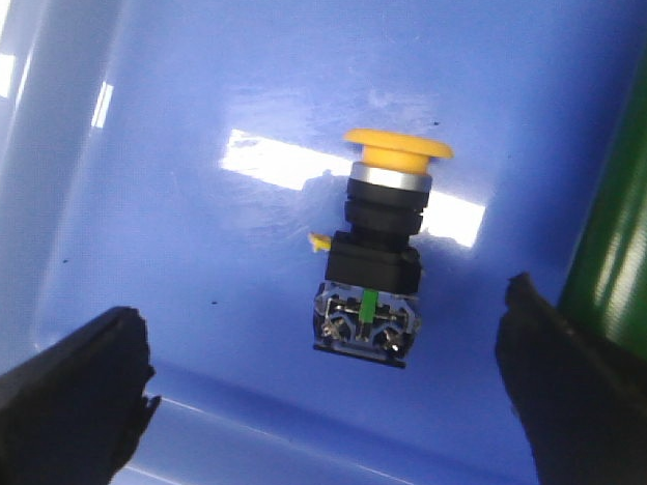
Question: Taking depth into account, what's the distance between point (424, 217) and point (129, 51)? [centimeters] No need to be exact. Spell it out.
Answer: thirteen centimetres

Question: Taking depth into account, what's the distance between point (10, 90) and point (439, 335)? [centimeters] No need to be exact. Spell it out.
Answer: eighteen centimetres

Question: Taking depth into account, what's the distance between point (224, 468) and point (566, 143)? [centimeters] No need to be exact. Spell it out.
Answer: eighteen centimetres

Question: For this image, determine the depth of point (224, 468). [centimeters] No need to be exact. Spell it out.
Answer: twenty centimetres

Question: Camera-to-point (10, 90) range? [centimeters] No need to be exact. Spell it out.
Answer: seventeen centimetres

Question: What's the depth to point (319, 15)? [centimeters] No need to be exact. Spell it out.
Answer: nineteen centimetres

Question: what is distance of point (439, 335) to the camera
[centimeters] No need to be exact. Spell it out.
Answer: twenty centimetres

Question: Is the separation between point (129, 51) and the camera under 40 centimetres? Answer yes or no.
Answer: yes

